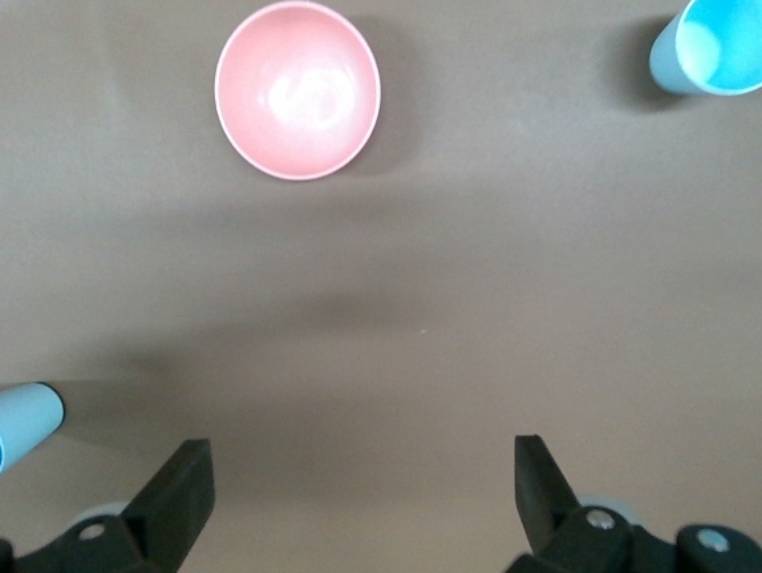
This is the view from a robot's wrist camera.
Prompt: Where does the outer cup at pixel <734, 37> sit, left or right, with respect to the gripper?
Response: Right.

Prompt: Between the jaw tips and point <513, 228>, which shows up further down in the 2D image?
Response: The jaw tips.

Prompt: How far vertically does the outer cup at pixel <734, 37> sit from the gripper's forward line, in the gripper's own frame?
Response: Up by 0.198 metres.

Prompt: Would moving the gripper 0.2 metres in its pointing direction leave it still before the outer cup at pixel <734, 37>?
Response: Yes.

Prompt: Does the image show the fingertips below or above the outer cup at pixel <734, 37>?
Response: Below.

